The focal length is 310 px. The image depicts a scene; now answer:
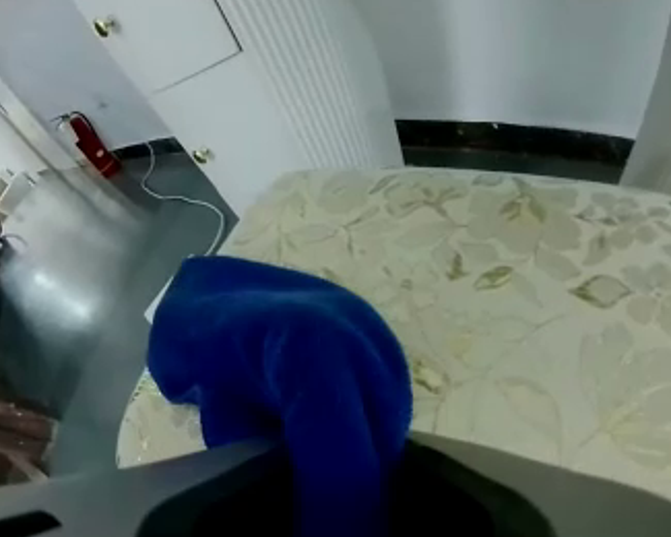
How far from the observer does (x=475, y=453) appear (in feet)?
0.256

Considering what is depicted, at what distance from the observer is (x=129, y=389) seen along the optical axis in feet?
2.402

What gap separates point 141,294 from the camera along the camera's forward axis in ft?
3.020

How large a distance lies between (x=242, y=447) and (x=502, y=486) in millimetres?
73

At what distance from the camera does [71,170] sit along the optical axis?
7.191 feet

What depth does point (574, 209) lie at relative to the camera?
0.130 meters

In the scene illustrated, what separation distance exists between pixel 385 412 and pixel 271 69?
40.1cm

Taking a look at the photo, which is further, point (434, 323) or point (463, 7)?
point (463, 7)

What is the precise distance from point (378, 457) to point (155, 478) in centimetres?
6.1

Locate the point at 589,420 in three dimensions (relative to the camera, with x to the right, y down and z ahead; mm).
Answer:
(88, 53, 83)

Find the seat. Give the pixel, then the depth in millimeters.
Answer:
[595,302], 103 millimeters

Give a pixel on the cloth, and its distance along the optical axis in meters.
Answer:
[288,364], 0.088 meters

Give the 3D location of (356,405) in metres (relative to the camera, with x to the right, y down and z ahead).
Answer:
(0.006, 0.039, 0.084)

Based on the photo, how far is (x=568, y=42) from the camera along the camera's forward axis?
17.69 inches

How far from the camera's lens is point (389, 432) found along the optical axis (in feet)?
0.279

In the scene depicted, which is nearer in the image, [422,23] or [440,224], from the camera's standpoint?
[440,224]

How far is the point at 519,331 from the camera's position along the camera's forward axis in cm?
10.9

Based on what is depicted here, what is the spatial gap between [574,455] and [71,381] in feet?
4.154

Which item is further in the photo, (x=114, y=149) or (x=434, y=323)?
(x=114, y=149)
